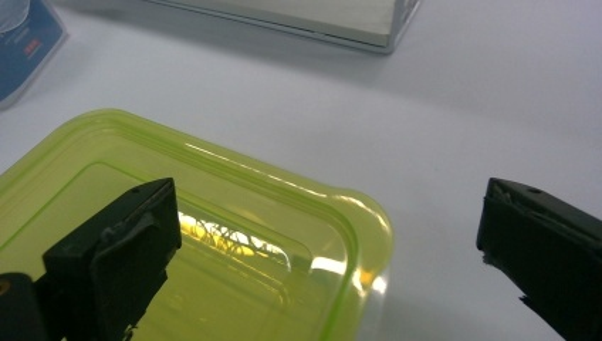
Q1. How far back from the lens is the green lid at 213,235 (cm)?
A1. 16.2

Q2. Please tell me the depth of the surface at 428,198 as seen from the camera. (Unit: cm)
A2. 16.4

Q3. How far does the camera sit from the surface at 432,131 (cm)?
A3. 18.9

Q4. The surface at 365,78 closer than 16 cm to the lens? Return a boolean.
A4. False

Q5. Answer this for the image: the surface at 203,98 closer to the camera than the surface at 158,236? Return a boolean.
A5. False

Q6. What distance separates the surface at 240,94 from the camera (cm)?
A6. 22.1

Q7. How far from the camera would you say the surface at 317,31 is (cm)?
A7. 24.5

